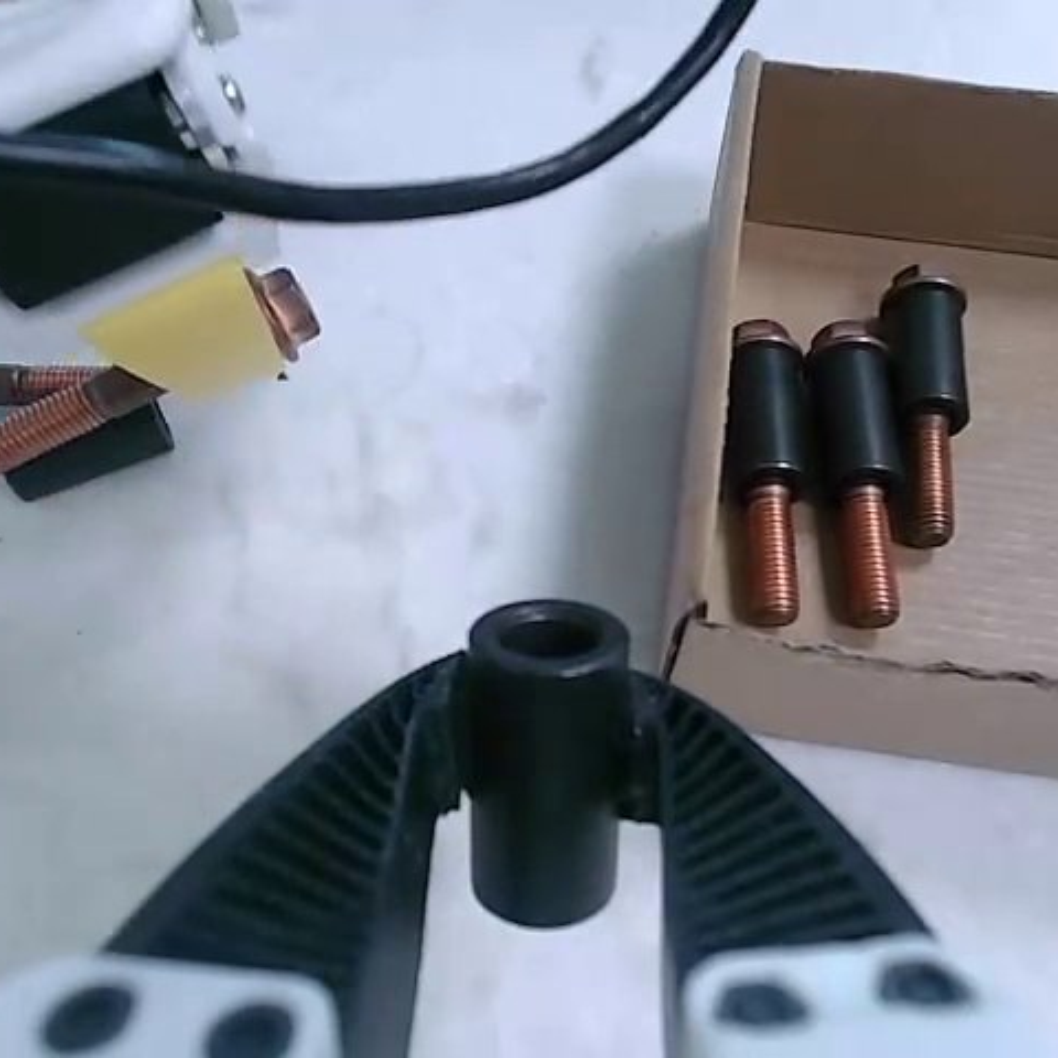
Q1. How wide does the black sleeve located at x=549, y=748 measure?
A1. 2.2 centimeters

Q2. Report the depth value at the loose bolt located at x=31, y=428.
A2. 20.8 centimeters

Q3. Q: distance between the black sleeve located at x=549, y=748 and the loose bolt located at x=31, y=428?
A3. 15.2 centimeters

Q4. The black sleeve located at x=549, y=748 — real length?
A4. 4.2 centimeters

